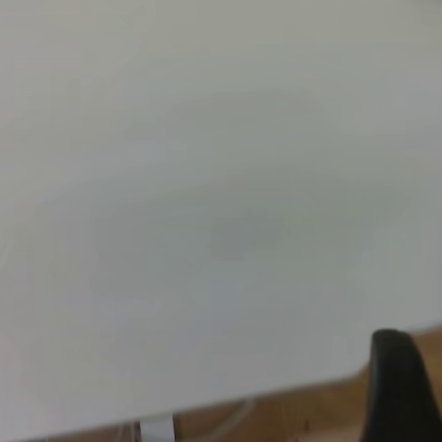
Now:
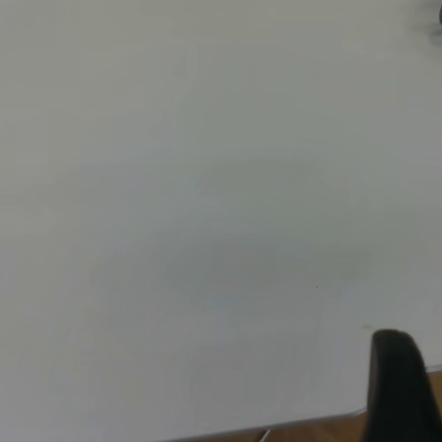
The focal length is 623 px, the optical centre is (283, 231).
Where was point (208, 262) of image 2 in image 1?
[193, 230]
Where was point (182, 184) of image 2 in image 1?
[161, 148]
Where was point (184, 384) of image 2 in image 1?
[174, 354]
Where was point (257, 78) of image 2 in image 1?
[235, 32]
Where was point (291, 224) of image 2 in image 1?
[276, 186]
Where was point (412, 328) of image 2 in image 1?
[403, 288]
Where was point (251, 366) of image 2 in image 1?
[241, 334]
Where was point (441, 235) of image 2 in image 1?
[430, 192]
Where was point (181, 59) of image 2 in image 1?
[153, 14]
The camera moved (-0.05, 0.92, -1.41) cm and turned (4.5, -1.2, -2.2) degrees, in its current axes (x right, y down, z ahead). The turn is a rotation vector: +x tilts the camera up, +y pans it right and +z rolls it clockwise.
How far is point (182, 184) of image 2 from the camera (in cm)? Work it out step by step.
Match in image 1: (161, 148)
Lens distortion: small
Without the rotation = (161, 148) rotated by (-4.5, 1.2, 2.2) degrees = (178, 193)
Disparity in y = 193 - 184 = 9 px, too small to triangulate
Depth: about 52.2 cm
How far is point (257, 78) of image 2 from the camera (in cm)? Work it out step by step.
Match in image 1: (235, 32)
Lens distortion: small
Without the rotation = (235, 32) rotated by (-4.5, 1.2, 2.2) degrees = (256, 84)
Disparity in y = 84 - 78 = 6 px, too small to triangulate
Depth: about 56.8 cm
